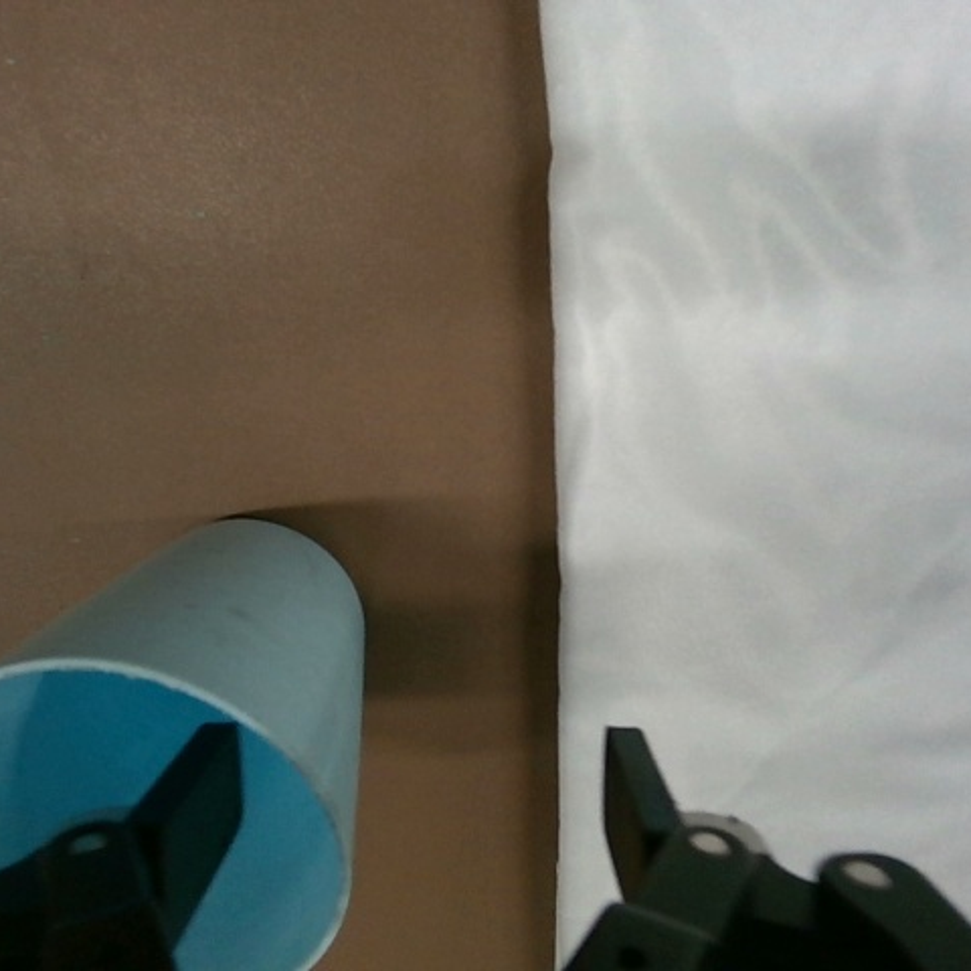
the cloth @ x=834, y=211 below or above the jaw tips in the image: Above
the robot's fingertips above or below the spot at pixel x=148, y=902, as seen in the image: Above
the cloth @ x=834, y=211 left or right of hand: Right
